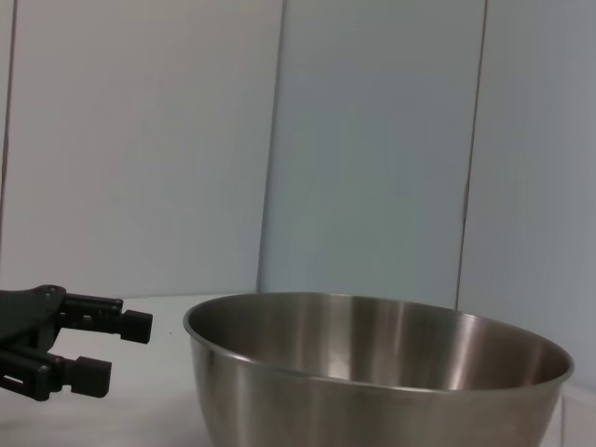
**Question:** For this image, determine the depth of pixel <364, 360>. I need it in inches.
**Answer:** It's about 16.8 inches away.

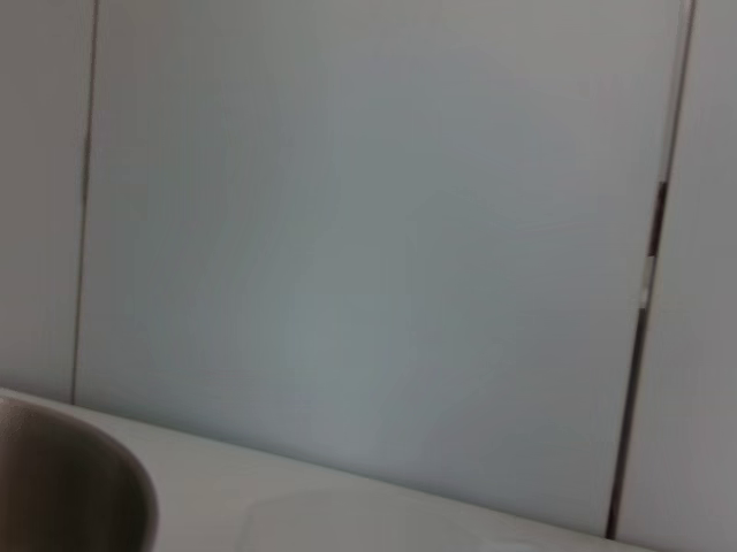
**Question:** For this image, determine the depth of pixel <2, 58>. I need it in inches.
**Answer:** It's about 20.8 inches away.

